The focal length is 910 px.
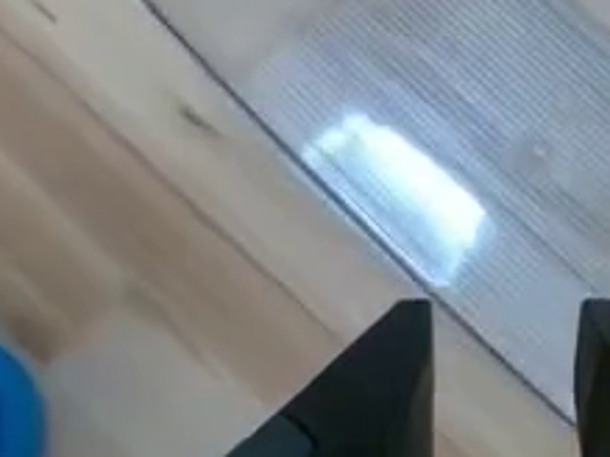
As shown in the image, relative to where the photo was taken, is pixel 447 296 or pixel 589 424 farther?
pixel 447 296

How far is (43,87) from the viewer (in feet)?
1.210

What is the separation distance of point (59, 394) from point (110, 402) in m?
0.018

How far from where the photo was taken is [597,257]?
33.2 centimetres

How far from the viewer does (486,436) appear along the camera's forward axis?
32.1 centimetres

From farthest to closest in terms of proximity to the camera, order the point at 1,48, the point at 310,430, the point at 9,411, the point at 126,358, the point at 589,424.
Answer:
the point at 1,48 > the point at 126,358 > the point at 9,411 > the point at 589,424 > the point at 310,430

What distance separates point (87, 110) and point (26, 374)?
0.103 m

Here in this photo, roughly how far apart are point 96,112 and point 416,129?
0.125 m

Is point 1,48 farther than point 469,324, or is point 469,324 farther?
point 1,48

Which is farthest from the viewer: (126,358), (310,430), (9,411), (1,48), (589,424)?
(1,48)

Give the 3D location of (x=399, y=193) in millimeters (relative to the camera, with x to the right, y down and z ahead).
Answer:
(37, -14, 345)

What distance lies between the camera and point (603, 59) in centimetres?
35.1

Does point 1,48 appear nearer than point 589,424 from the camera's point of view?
No

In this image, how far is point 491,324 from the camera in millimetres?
330

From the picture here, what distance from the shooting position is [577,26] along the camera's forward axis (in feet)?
1.165

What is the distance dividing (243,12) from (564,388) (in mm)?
194

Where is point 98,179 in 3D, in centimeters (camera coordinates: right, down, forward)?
(-7.7, -1.9, 35.7)

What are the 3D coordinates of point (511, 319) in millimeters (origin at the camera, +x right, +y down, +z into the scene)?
(77, 34, 330)

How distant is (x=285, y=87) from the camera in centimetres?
36.0

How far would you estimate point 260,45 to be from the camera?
365 mm

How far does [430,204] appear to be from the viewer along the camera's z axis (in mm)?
343

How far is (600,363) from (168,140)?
0.286m
